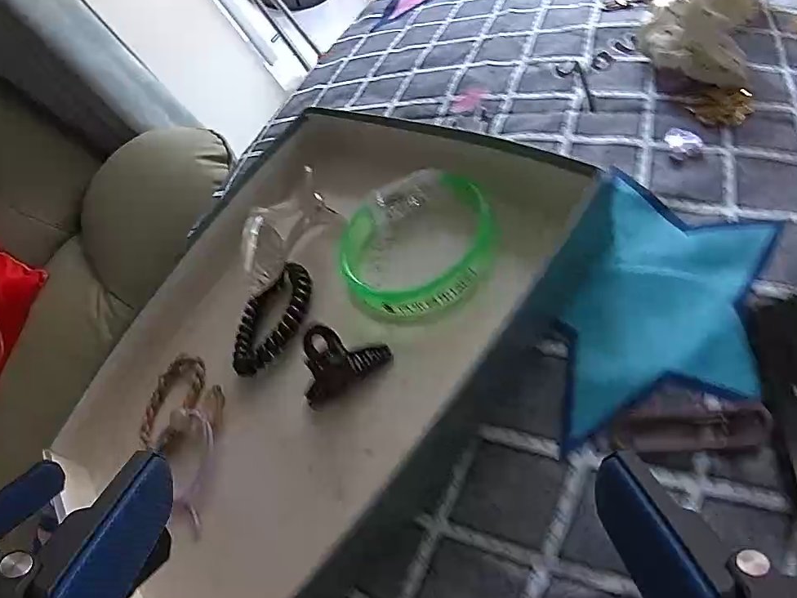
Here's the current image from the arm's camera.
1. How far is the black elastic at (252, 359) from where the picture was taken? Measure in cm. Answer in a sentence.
The black elastic at (252, 359) sits 24.1 cm from the camera.
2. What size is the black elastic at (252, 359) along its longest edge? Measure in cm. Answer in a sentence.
Taking its longest dimension, the black elastic at (252, 359) measures about 6.2 cm.
